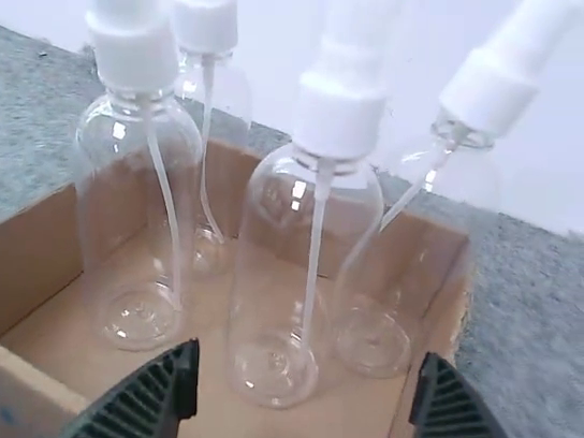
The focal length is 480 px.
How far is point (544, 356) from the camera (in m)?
0.24
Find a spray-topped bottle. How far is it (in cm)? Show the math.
Location: (312, 212)
Opposite edges: (249, 188), (382, 210)
Size in pixels = √((382 − 249)² + (210 − 188)²) = 135 px
Actual size ≈ 4.3 cm
Distance from the camera = focal length × actual size ÷ size in pixels = 480 × 4.3 ÷ 135 = 15.3 cm
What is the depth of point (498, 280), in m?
0.28
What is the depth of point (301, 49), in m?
0.36
